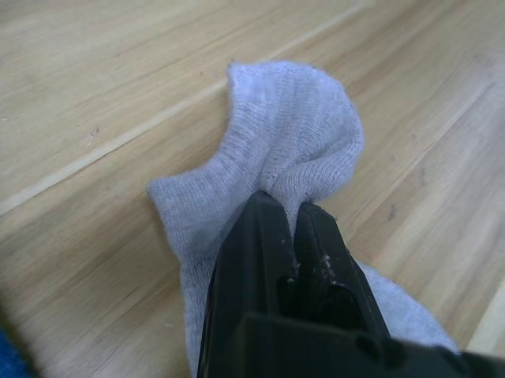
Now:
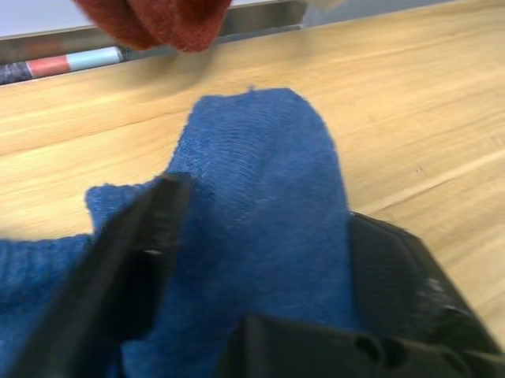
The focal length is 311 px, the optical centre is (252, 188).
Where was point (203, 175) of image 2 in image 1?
moved
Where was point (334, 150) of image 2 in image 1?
moved
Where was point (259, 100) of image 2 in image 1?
moved
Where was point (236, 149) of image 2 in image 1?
moved
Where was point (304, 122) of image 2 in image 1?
moved
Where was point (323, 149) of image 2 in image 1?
moved
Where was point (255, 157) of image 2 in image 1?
moved
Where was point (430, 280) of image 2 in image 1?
on the gripper
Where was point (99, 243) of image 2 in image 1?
on the gripper
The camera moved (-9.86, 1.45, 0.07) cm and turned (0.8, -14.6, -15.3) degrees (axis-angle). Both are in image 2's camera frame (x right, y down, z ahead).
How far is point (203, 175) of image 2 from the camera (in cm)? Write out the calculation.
In image 1: it moved, so can't triangulate
Depth ≈ 9.7 cm
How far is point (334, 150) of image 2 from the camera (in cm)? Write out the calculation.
In image 1: it moved, so can't triangulate
Depth ≈ 10.8 cm
